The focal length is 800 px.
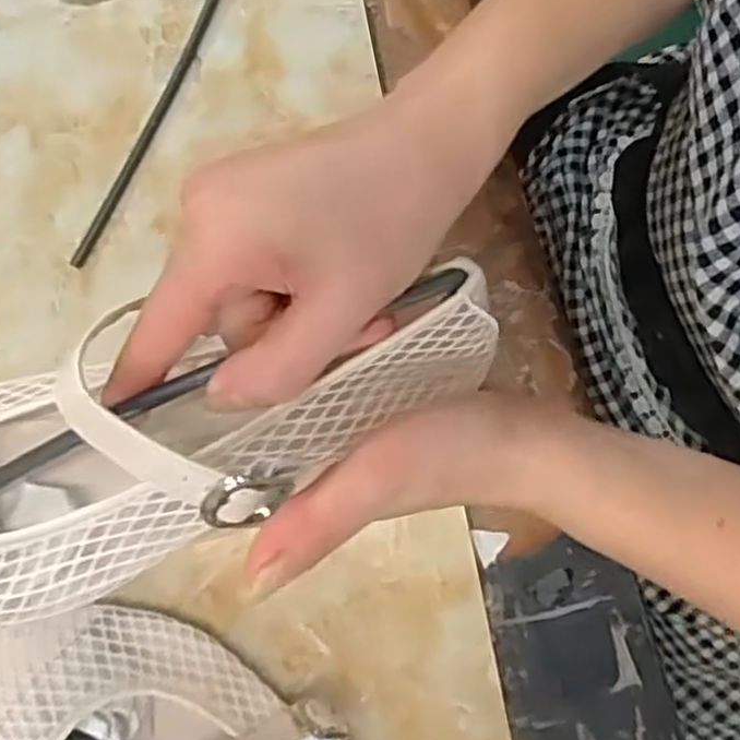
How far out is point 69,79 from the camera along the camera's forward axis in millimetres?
440

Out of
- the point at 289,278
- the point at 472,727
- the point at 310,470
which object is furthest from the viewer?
the point at 472,727

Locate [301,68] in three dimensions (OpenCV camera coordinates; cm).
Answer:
(-3.9, -17.2, 43.6)

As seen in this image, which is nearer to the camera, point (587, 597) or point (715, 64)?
point (715, 64)

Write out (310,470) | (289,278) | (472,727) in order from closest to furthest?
1. (289,278)
2. (310,470)
3. (472,727)

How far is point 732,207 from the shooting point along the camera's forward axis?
265 mm

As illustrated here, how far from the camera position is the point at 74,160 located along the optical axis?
436 mm

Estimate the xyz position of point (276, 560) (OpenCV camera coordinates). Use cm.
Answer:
(-2.5, 5.1, 24.5)

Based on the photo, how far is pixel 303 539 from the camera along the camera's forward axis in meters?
0.250

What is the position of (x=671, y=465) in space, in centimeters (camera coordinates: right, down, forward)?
(11.7, 3.5, 31.2)

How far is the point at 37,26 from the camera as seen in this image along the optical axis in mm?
442

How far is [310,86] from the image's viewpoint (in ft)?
1.428

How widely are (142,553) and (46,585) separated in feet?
0.097

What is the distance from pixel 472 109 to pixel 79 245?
253mm

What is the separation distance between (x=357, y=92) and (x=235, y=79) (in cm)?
6.9

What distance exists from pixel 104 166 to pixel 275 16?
0.414 feet

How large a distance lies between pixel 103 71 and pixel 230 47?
2.81 inches

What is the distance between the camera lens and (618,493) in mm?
295

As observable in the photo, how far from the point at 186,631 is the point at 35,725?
0.065m

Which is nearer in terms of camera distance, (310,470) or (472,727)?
(310,470)

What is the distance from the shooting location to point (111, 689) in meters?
0.380

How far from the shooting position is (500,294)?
431 mm

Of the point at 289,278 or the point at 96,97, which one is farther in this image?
the point at 96,97
